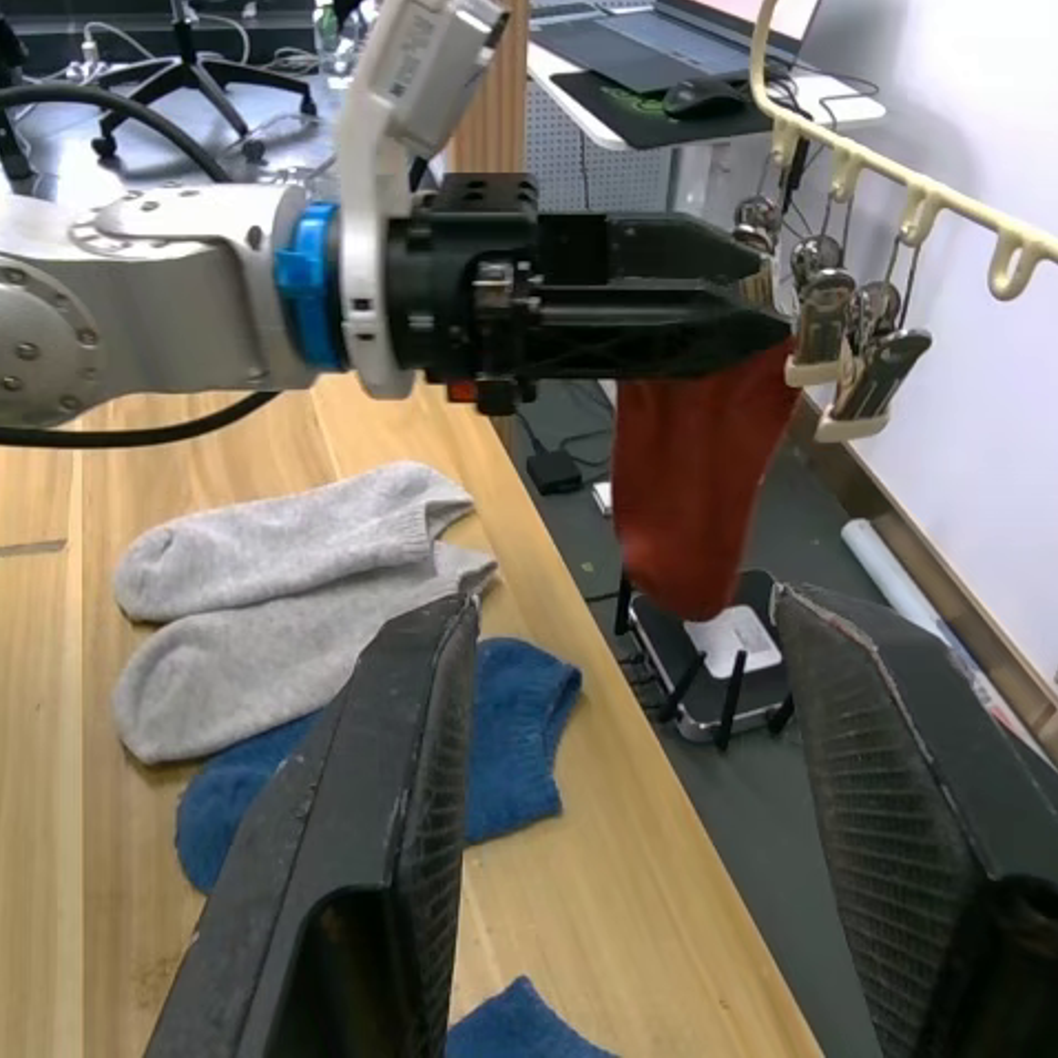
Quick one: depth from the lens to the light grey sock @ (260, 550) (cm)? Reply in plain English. Somewhere near 46.4 centimetres.
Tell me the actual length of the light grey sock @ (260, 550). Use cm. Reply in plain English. My estimate is 18.9 centimetres.
